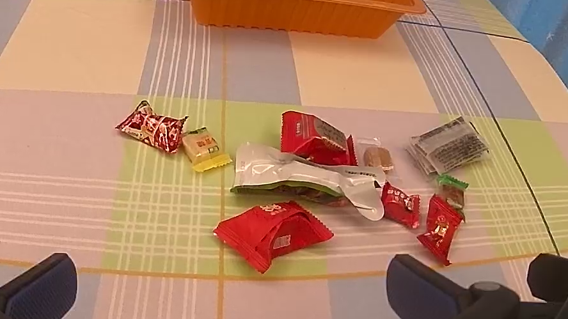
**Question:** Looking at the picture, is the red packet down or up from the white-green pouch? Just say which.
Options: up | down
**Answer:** down

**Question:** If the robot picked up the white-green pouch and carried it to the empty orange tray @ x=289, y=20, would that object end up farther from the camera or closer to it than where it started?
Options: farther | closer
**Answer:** farther

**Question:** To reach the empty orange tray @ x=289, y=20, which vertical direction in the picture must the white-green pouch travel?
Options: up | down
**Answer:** up

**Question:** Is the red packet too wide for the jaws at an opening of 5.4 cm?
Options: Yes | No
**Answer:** No

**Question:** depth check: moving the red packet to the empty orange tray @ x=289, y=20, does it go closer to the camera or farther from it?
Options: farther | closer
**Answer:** farther

